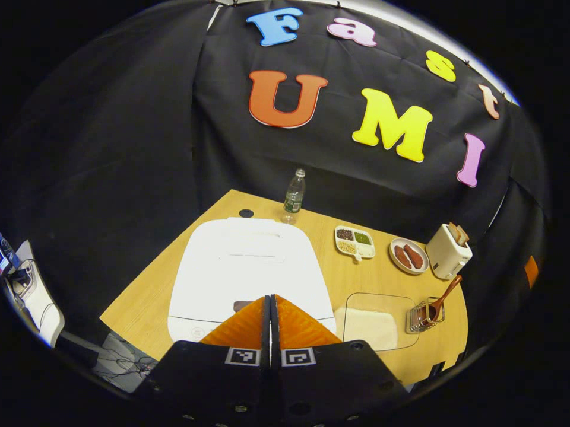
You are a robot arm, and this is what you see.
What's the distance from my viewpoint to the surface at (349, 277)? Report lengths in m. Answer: 0.532 metres
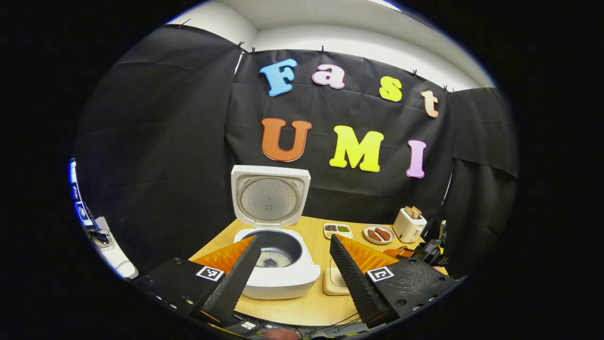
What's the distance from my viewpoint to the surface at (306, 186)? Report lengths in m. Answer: 0.492 metres
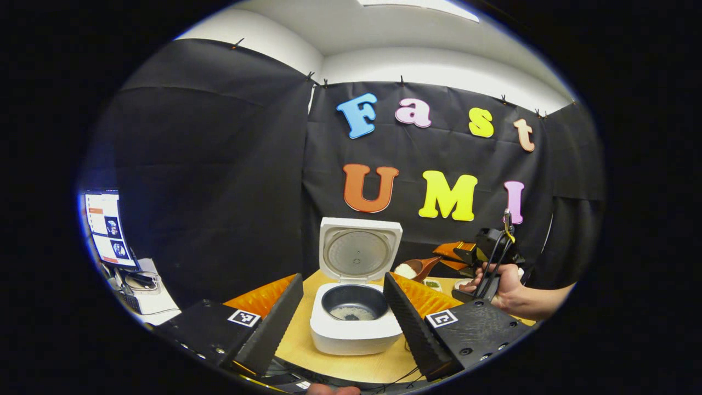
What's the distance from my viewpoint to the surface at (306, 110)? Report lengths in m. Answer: 1.075 metres
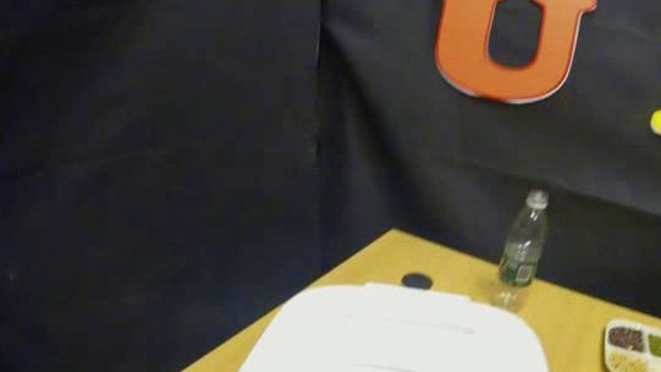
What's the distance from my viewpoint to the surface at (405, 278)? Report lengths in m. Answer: 0.674 metres
